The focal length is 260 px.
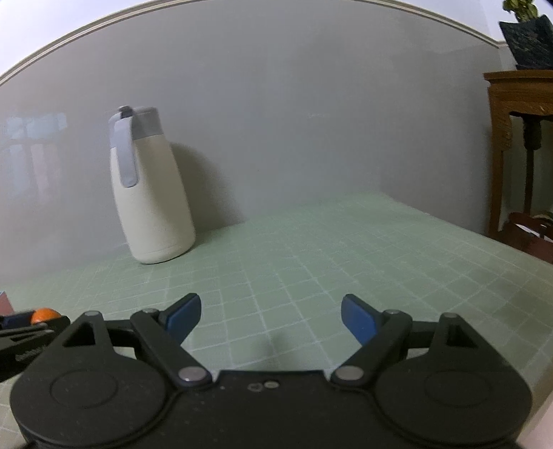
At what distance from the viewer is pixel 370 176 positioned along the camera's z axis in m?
0.62

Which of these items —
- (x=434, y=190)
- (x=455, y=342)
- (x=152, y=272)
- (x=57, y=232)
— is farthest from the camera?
(x=434, y=190)

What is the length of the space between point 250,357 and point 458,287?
0.22 meters

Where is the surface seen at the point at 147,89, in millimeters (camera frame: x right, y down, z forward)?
(-267, -286, 457)

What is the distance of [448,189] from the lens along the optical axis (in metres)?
0.69

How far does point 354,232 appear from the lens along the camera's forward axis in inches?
16.50

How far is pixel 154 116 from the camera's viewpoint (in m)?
0.39

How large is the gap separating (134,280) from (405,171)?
0.67 m

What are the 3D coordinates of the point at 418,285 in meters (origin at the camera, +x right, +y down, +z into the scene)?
(0.152, 0.064, 0.251)

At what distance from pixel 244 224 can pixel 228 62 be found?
0.35 metres

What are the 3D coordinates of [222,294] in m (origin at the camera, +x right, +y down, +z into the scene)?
(-0.065, 0.084, 0.307)

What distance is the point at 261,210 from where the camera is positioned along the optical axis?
1.901 feet

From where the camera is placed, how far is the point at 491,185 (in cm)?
75.1

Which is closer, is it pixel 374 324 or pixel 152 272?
pixel 374 324

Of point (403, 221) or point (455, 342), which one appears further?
point (403, 221)

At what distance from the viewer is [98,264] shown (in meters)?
0.47

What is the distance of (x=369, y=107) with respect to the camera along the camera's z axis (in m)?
0.57

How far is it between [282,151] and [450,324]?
52.1 centimetres

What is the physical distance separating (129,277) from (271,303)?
26.5cm

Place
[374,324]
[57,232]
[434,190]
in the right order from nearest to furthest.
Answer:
1. [374,324]
2. [57,232]
3. [434,190]

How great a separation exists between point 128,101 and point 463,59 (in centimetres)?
100.0

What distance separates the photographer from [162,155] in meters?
0.40

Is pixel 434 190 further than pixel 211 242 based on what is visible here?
Yes
